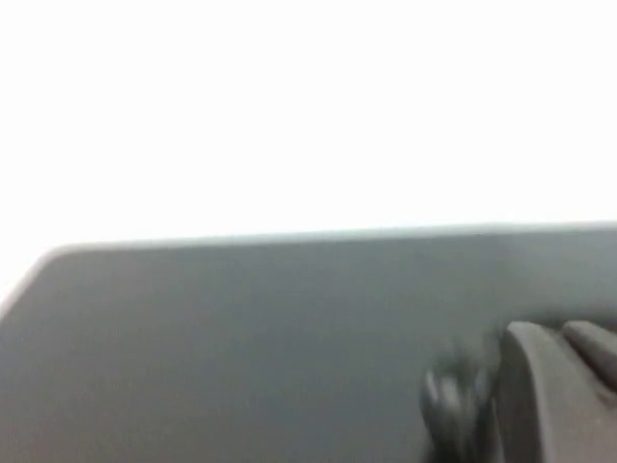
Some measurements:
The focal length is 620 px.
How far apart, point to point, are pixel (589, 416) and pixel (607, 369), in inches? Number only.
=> 0.7
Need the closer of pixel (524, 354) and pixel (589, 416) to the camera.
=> pixel (589, 416)
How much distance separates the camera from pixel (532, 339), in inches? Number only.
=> 4.1
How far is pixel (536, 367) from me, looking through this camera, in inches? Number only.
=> 3.6
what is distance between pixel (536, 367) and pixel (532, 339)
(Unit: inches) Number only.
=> 0.5
